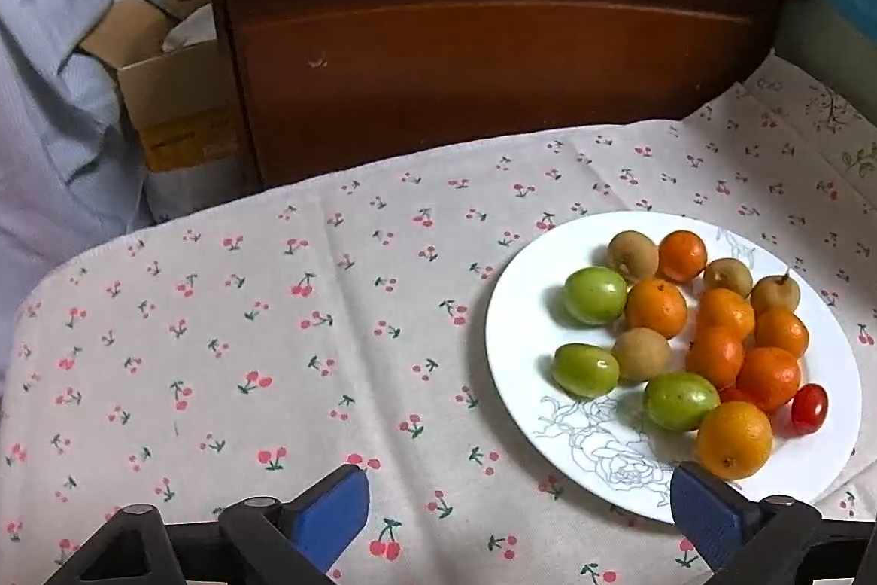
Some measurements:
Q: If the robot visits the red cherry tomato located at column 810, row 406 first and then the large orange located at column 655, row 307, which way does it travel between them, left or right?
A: Left
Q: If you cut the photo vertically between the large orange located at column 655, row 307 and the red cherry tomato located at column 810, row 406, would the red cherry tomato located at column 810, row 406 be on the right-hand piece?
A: Yes
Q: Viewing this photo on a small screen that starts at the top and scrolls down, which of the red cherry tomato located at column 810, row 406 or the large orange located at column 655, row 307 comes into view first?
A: The large orange
